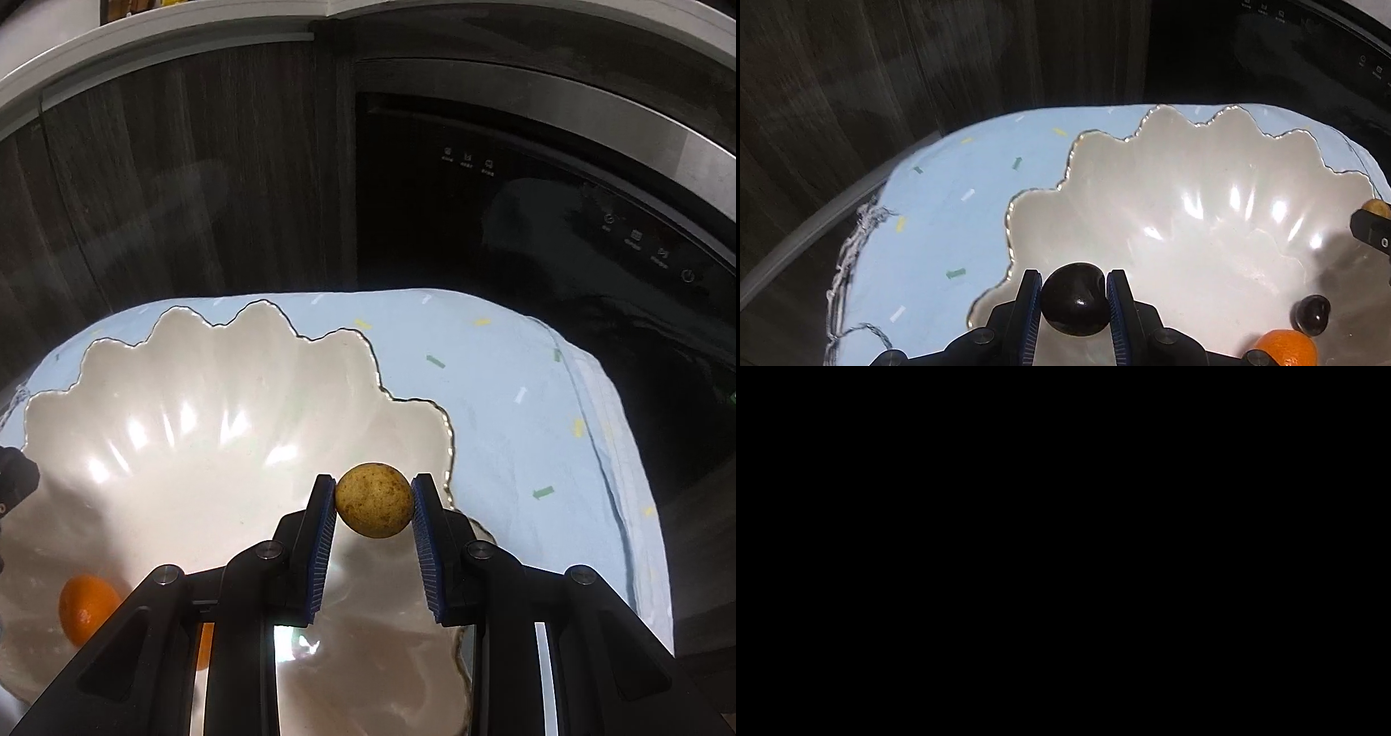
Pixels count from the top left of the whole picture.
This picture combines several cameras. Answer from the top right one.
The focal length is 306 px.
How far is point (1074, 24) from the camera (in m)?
0.433
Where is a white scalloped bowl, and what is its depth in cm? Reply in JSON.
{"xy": [1202, 161], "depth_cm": 20.8}
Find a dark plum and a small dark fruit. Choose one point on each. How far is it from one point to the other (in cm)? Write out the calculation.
Dark plum: at (1074, 306), depth ≈ 10.4 cm
Small dark fruit: at (1313, 313), depth ≈ 14.0 cm
Gap across the image ≈ 15.7 cm
Depth gap = 14.0 - 10.4 = 3.6 cm
Straight-line distance = √(gap across the image² + depth gap²) = √(15.7² + 3.6²) = 16.1 cm
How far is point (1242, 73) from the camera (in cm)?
41.2
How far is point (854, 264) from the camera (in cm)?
19.8
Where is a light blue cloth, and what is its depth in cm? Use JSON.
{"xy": [957, 211], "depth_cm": 23.7}
